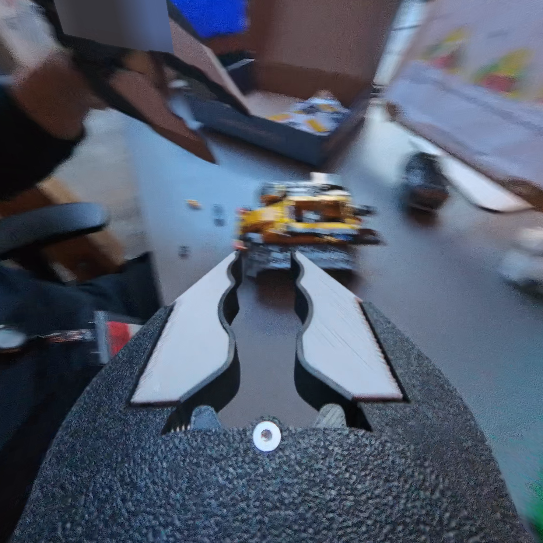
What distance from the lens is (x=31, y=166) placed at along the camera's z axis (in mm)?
319

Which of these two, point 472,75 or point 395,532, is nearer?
point 395,532

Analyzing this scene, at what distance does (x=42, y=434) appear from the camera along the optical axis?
222 mm

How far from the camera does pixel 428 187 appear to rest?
344mm

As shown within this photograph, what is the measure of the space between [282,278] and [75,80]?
304mm

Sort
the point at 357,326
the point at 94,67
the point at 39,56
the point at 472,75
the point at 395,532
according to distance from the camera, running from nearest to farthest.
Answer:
1. the point at 395,532
2. the point at 357,326
3. the point at 94,67
4. the point at 39,56
5. the point at 472,75

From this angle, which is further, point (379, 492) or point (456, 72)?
point (456, 72)

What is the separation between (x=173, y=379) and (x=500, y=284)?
1.256 feet

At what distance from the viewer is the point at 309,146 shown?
1.396 feet

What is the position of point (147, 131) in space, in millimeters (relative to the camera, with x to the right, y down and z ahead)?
(-278, -310, 557)

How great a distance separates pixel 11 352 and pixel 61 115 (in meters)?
0.260

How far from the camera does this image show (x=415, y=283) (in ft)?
1.006

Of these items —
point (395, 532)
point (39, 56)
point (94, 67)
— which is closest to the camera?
point (395, 532)

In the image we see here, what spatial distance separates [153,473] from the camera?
0.044m

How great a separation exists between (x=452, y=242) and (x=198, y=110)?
52.3 cm

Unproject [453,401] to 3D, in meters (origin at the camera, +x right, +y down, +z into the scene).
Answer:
(0.046, 0.034, 0.062)

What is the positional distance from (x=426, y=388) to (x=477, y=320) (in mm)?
285

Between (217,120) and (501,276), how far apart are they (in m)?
0.536

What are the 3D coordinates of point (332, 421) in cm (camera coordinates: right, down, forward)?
(1.4, 3.5, 5.6)

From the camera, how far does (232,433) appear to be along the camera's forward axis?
0.170 feet

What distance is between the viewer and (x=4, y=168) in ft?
1.007

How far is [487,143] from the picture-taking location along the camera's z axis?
12.59 inches

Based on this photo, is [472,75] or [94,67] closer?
[94,67]
